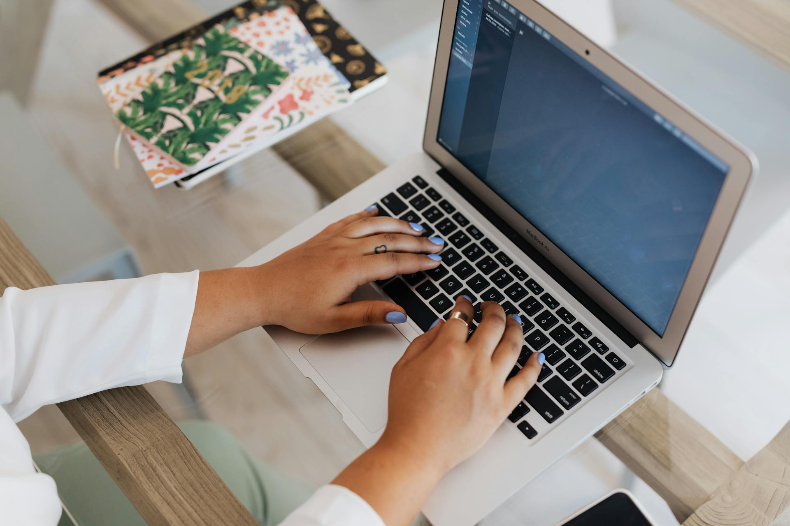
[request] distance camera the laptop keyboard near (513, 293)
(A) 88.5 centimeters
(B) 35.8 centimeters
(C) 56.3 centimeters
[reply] (A)
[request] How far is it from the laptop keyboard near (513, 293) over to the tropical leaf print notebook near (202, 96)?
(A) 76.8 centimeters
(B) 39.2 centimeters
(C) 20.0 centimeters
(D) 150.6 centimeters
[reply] (B)
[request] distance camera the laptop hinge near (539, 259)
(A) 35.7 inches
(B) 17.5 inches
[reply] (A)
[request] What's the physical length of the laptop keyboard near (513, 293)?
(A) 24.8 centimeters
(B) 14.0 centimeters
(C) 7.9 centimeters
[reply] (A)
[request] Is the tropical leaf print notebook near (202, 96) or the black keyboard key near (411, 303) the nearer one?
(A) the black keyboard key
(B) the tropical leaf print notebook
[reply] (A)
